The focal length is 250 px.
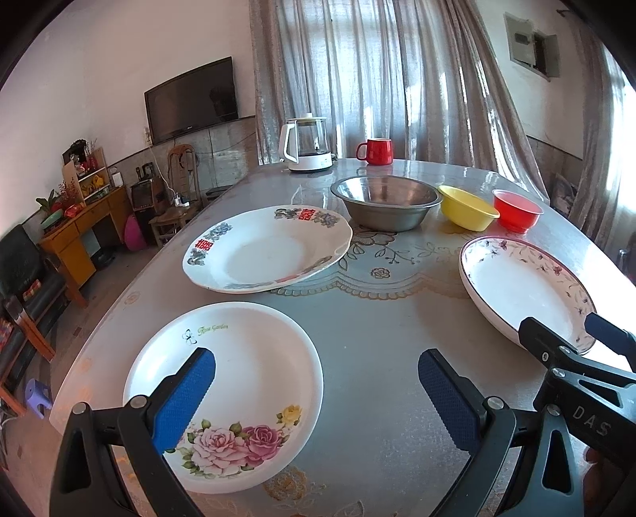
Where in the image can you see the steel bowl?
[388,203]

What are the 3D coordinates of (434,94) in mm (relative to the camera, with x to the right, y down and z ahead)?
(873, -1344, 1262)

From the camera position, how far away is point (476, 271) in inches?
9.55

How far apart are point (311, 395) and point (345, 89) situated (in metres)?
1.939

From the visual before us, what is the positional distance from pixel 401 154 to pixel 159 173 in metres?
2.250

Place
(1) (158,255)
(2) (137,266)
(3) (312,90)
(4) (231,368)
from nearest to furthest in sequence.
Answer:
(4) (231,368) → (1) (158,255) → (3) (312,90) → (2) (137,266)

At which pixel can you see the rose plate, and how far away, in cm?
(238,381), 16.3 cm

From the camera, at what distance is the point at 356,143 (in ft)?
5.442

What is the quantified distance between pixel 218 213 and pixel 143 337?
32.4cm

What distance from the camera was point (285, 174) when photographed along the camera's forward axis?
671 millimetres

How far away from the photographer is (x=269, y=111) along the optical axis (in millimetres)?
1553

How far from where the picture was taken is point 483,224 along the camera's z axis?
305mm

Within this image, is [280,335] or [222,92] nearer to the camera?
[280,335]

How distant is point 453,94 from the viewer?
3.912 ft

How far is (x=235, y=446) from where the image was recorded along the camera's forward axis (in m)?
0.121

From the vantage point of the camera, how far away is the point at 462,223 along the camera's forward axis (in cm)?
32.1

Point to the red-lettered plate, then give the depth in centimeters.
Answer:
(268, 249), 30.8 centimeters

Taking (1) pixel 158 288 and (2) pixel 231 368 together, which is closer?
(2) pixel 231 368

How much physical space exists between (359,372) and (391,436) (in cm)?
5.6

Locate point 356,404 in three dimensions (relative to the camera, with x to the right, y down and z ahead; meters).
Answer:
(0.028, 0.087, 0.149)
